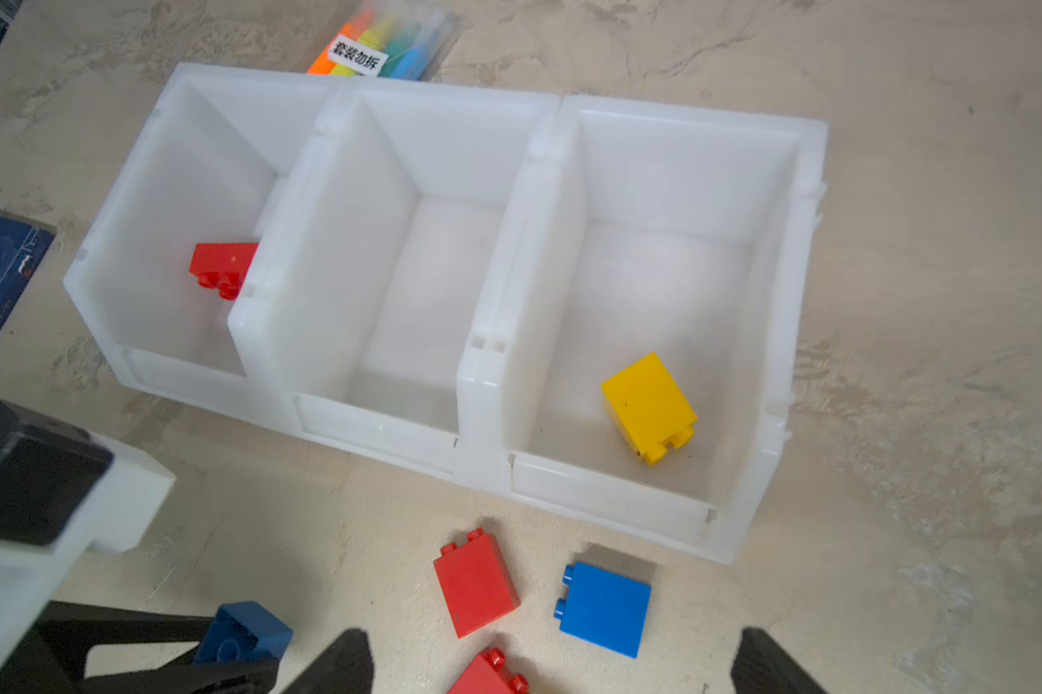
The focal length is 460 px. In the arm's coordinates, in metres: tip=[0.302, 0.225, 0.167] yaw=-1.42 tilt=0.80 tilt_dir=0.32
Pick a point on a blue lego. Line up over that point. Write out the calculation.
Blue lego: pixel (603, 608)
Going straight down, the gripper lands at: (597, 605)
Offset right in the picture ≈ 0.004 m
Offset up in the picture ≈ -0.002 m
Picture right, in the arm's axes = (cos(yaw), sin(yaw)) = (cos(-1.42), sin(-1.42)) = (0.150, -0.989)
Picture up, in the arm's axes = (-sin(yaw), cos(yaw)) = (0.989, 0.150)
Move = offset right × picture right + offset up × picture up = 0.004 × (0.150, -0.989) + (-0.002) × (0.989, 0.150) = (-0.001, -0.004) m
Target = tip + move = (0.302, 0.225) + (-0.001, -0.004) = (0.301, 0.221) m
Length of the move = √((-0.001)² + (-0.004)²) = 0.004 m
Already lined up (within 0.02 m)? 0.004 < 0.02, so yes
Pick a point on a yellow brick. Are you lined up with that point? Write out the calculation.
Yellow brick: pixel (649, 408)
Going straight down, the gripper lands at: (597, 605)
Offset right in the picture ≈ 0.031 m
Offset up in the picture ≈ 0.084 m
Picture right, in the arm's axes = (cos(yaw), sin(yaw)) = (cos(-1.42), sin(-1.42)) = (0.150, -0.989)
Picture up, in the arm's axes = (-sin(yaw), cos(yaw)) = (0.989, 0.150)
Move = offset right × picture right + offset up × picture up = 0.031 × (0.150, -0.989) + 0.084 × (0.989, 0.150) = (0.088, -0.018) m
Target = tip + move = (0.302, 0.225) + (0.088, -0.018) = (0.390, 0.207) m
Length of the move = √(0.088² + (-0.018)²) = 0.090 m
Lined up (within 0.02 m)? 0.090 ≥ 0.02, so no
